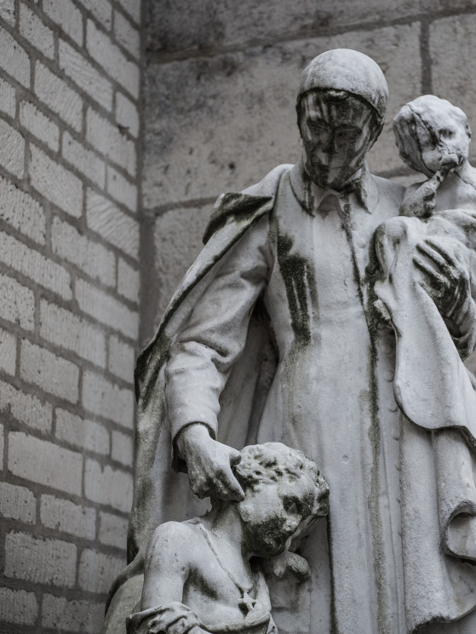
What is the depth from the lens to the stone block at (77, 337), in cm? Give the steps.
Opposite edges: (41, 300), (104, 366)
Physical size parallel to the image plane ≈ 31.4 cm
Size in the image = √((104 − 41)² + (366 − 300)²) = 91 px
Focal length ≈ 1330 px
Depth = focal length × physical size / size in the image = 1330 × 31.4 / 91 = 458.9 cm
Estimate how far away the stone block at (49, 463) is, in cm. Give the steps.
Opposite edges: (8, 451), (82, 476)
Physical size parallel to the image plane ≈ 25.1 cm
Size in the image = √((82 − 8)² + (476 − 451)²) = 78 px
Depth = focal length × physical size / size in the image = 1330 × 25.1 / 78 = 428.0 cm
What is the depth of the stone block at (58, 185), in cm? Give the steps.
Opposite edges: (30, 144), (79, 217)
Physical size parallel to the image plane ≈ 29.9 cm
Size in the image = √((79 − 30)² + (217 − 144)²) = 88 px
Depth = focal length × physical size / size in the image = 1330 × 29.9 / 88 = 451.9 cm
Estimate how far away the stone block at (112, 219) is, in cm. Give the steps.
Opposite edges: (89, 189), (136, 258)
Physical size parallel to the image plane ≈ 30.9 cm
Size in the image = √((136 − 89)² + (258 − 189)²) = 83 px
Depth = focal length × physical size / size in the image = 1330 × 30.9 / 83 = 495.1 cm
